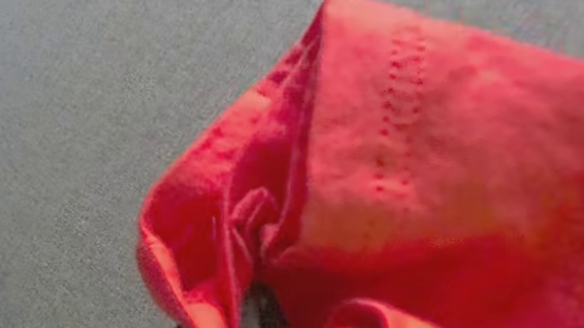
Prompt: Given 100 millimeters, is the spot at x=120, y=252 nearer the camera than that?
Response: no

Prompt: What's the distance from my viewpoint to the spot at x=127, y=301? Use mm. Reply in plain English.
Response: The spot at x=127, y=301 has a depth from the camera of 185 millimeters.

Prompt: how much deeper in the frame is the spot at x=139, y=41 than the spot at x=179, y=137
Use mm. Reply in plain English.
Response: The depth of the spot at x=139, y=41 exceeds that of the spot at x=179, y=137 by 43 millimeters.

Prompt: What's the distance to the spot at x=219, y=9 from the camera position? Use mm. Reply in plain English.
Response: The spot at x=219, y=9 appears at a camera distance of 222 millimeters.

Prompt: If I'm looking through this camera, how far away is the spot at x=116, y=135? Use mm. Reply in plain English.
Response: The distance between the lens and the spot at x=116, y=135 is 227 millimeters.

